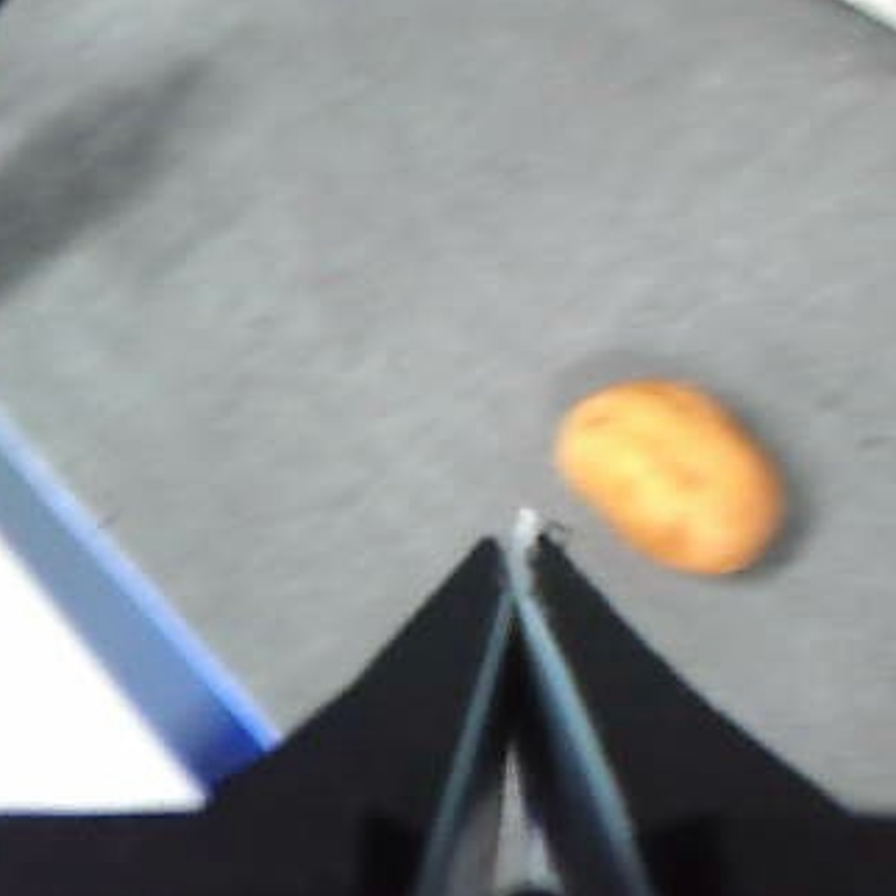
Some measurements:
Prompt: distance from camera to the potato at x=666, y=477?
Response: ~18.5 inches

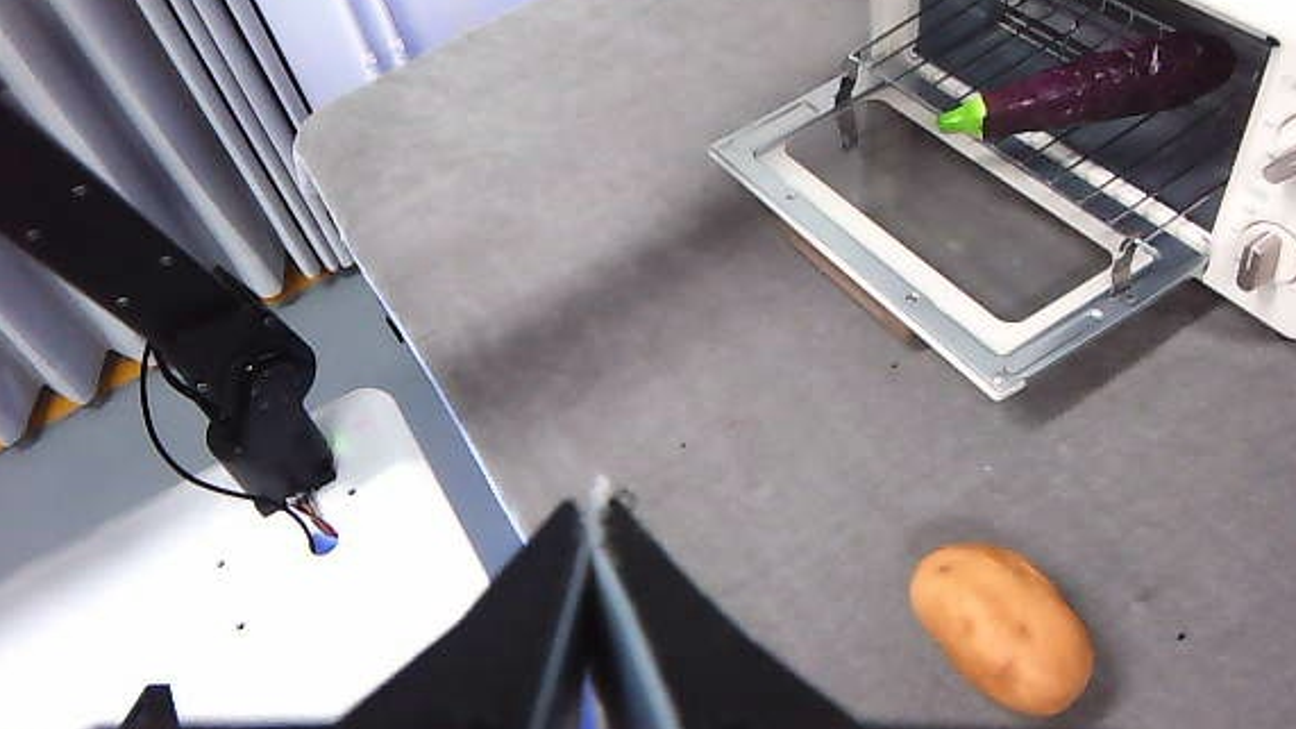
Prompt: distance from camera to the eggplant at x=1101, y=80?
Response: ~24.1 inches

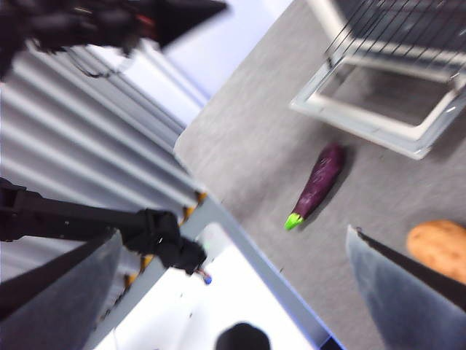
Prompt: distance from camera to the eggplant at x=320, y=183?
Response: ~21.2 inches

